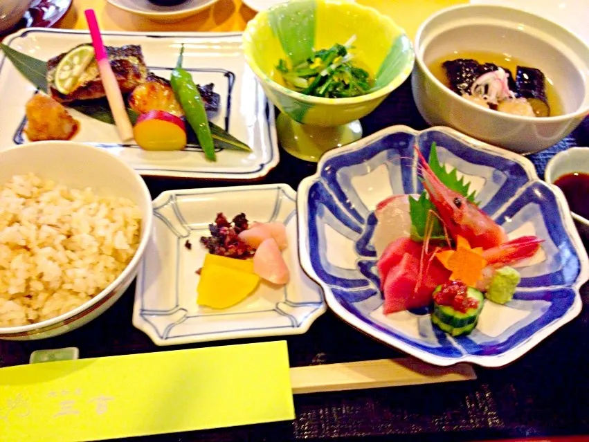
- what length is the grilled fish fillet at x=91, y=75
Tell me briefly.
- close to 3.0 in
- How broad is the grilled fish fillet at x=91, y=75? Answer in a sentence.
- I'd put it at 1.7 in.
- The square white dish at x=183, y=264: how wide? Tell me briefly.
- 4.1 in or so.
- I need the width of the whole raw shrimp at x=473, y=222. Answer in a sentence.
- It measures about 0.9 in.
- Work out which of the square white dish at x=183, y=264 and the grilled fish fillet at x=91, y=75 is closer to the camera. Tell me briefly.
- Closer: the square white dish
